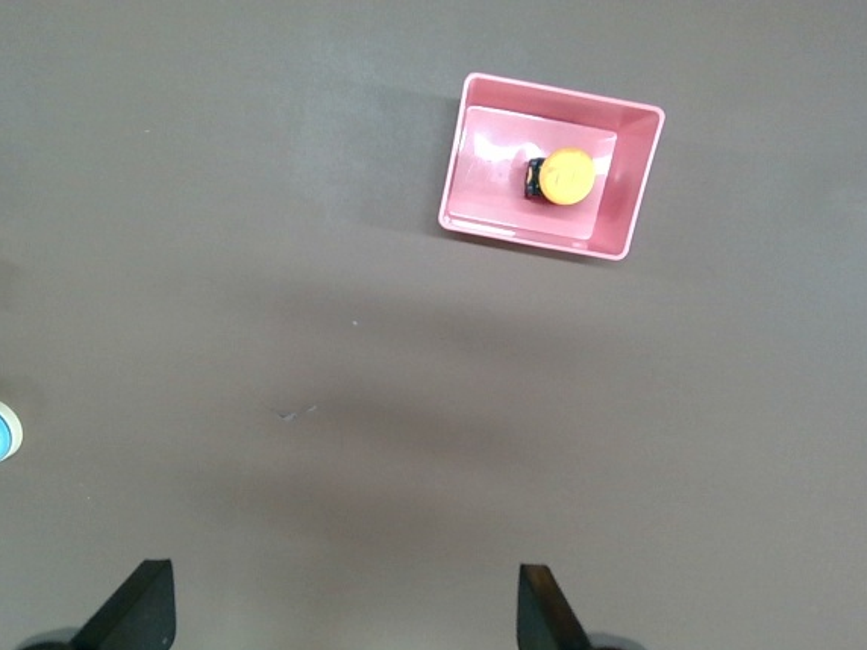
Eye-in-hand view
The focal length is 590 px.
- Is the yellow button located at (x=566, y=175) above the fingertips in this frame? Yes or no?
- Yes.
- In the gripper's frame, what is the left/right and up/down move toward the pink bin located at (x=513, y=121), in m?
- Right by 0.11 m / up by 0.22 m.
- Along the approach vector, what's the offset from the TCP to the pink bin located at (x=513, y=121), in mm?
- 343 mm.
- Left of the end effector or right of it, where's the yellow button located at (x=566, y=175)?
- Right.
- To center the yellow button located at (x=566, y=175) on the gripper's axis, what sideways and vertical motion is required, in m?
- Right by 0.14 m / up by 0.16 m.
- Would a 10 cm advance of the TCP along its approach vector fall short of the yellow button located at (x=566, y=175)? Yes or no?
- Yes.
